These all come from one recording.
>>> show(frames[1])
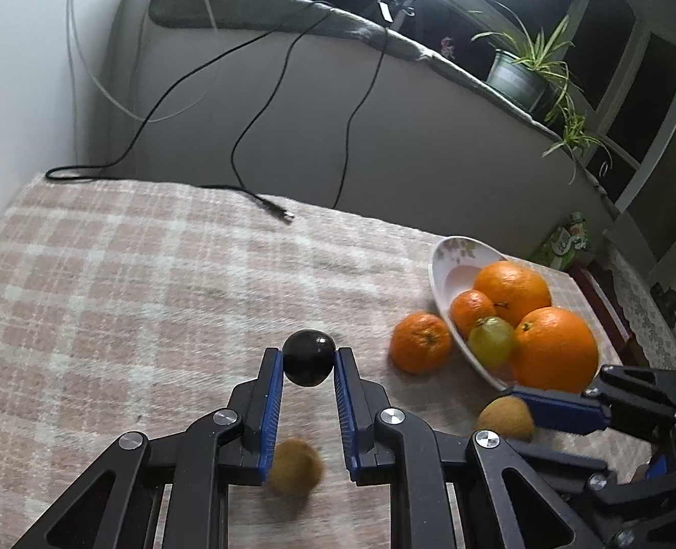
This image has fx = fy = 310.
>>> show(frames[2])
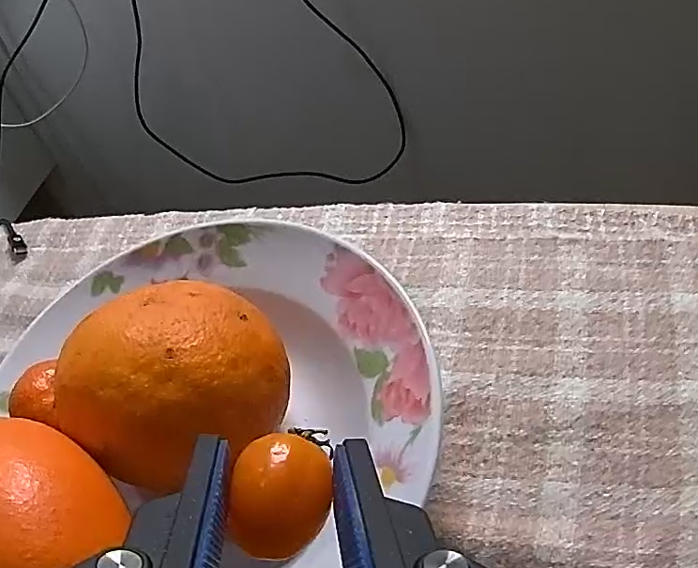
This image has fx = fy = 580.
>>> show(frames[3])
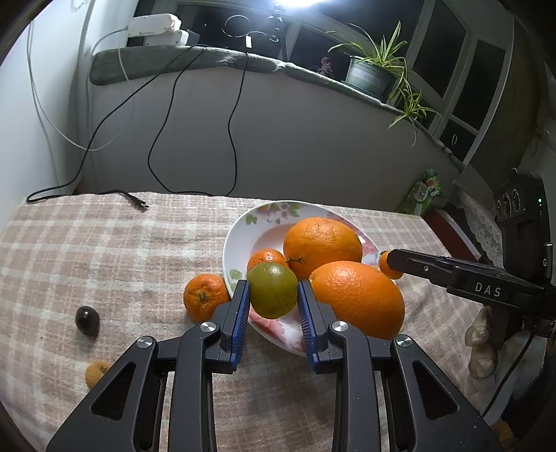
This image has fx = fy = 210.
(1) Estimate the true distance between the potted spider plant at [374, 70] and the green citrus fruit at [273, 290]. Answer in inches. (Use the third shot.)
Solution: About 26.5 inches.
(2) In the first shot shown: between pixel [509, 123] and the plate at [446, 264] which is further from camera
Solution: Pixel [509, 123].
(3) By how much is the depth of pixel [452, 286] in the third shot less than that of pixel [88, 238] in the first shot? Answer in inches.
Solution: 2.1 inches.
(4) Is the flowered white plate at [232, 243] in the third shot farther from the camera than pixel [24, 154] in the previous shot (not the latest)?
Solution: No.
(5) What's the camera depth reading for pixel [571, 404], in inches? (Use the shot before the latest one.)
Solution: About 7.2 inches.
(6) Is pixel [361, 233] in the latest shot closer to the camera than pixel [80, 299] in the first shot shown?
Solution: No.
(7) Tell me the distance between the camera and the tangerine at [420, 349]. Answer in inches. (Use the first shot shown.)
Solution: About 7.0 inches.
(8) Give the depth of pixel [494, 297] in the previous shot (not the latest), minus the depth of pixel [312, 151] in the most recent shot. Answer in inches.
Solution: -13.4 inches.
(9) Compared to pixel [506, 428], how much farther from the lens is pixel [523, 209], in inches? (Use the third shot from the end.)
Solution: About 25.7 inches.
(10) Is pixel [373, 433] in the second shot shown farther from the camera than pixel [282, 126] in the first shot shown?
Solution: No.
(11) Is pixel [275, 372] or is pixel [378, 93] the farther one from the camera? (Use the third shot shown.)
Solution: Pixel [378, 93].
